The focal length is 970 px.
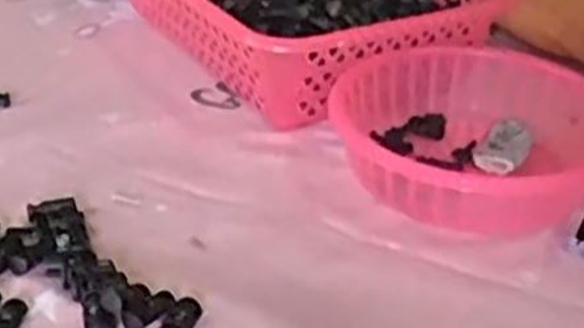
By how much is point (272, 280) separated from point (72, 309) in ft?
0.327

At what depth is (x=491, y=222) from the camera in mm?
514

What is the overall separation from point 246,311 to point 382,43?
22.9 cm

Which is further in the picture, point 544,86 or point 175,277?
point 544,86

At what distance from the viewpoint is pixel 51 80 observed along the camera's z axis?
685 millimetres

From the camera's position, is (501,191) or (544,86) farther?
(544,86)

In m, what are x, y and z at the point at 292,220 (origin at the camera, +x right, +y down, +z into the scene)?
(0.000, 0.031, 0.540)

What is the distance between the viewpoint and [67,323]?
0.457 metres

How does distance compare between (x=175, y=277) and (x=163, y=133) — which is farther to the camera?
(x=163, y=133)

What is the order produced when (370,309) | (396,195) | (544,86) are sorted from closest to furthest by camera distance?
(370,309), (396,195), (544,86)

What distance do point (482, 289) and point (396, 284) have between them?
0.143ft

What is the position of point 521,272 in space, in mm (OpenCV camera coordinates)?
(119, 56, 507)

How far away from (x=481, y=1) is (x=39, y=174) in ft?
1.031

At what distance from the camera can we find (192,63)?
2.317 feet

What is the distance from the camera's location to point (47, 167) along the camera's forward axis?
1.910 feet

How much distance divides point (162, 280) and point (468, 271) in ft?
0.522

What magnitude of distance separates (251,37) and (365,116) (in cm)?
8.9

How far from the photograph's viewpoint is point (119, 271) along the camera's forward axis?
1.603 ft

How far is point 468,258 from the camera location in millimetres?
517

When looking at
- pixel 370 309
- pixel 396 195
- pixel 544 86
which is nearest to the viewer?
pixel 370 309

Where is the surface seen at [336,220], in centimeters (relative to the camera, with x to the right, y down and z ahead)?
(2.5, 3.2, 54.5)

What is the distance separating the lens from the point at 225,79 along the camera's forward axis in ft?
2.226

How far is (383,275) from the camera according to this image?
1.659 feet
